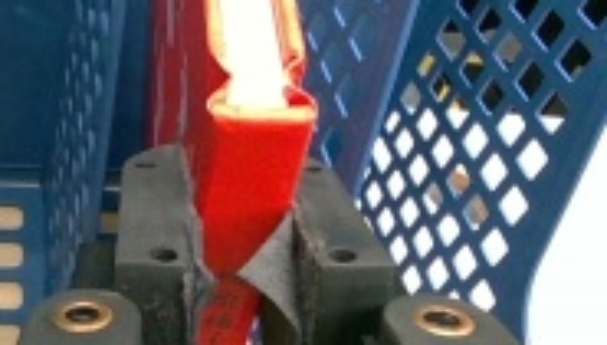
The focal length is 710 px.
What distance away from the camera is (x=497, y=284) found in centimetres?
29.7

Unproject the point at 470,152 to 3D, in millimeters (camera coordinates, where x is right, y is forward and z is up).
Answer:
(67, 316, 8)

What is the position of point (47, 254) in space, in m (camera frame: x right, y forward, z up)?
(-0.122, 0.325, -0.039)

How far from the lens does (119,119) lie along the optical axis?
35.4 centimetres

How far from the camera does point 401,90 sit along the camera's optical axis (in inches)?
14.20

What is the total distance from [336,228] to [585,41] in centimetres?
20.6

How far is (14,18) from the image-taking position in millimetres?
289

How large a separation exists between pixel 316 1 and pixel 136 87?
0.366ft

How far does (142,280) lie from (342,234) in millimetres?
25

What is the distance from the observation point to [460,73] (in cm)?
32.5

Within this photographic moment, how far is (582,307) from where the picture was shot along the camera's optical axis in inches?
17.61

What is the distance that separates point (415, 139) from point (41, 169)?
18.9cm

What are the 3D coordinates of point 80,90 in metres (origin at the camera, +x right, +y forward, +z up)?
(-0.081, 0.250, 0.030)

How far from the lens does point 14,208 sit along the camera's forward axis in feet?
1.141

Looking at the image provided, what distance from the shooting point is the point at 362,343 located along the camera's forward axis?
0.082 meters

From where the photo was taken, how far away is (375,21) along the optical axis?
0.748 ft
